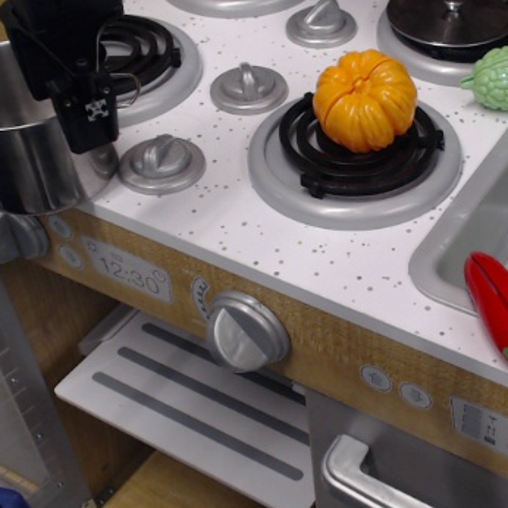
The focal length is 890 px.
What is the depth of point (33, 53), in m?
0.49
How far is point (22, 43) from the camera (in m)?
0.48
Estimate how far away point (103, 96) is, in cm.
44.9
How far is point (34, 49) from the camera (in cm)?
49.0
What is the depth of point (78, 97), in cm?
43.9
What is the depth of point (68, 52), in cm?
43.0
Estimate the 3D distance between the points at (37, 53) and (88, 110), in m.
0.08
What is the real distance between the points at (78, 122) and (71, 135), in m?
0.009
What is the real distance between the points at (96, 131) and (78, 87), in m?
0.04
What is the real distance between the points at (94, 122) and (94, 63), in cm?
5.0
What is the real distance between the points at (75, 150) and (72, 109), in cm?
3.2
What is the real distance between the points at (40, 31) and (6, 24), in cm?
5.0
